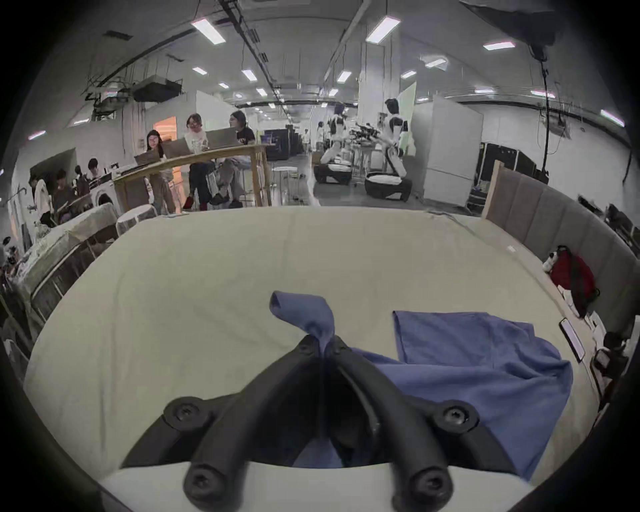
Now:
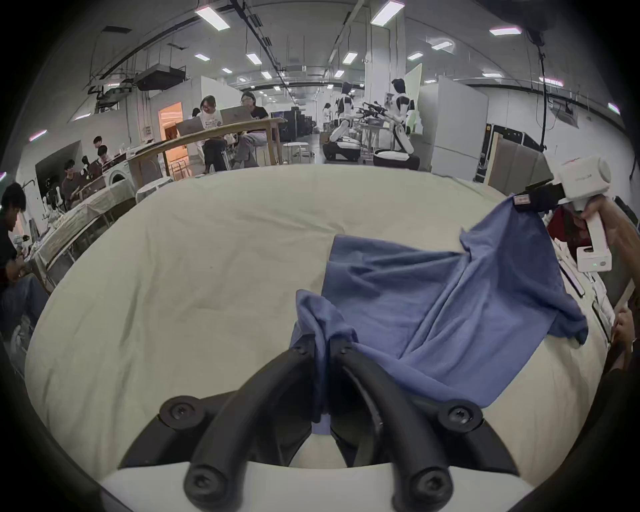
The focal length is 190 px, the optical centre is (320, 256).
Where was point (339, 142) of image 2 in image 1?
[330, 164]
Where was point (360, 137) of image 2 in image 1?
[352, 157]
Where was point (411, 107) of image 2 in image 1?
[404, 128]
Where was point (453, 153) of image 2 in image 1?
[446, 175]
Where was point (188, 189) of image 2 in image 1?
[156, 237]
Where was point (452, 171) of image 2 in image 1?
[445, 195]
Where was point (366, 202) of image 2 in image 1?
[343, 280]
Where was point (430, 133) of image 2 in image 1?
[423, 154]
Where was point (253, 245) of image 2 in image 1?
[200, 361]
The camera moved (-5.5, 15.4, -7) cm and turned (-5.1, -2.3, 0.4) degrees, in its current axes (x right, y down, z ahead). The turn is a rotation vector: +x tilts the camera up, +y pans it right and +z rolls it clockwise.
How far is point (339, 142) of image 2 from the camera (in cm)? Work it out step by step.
Match in image 1: (330, 164)
Lens distortion: too large to triangulate
Estimated depth ≈ 306.9 cm
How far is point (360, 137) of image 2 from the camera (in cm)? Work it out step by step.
Match in image 1: (352, 157)
Lens distortion: too large to triangulate
Estimated depth ≈ 354.5 cm
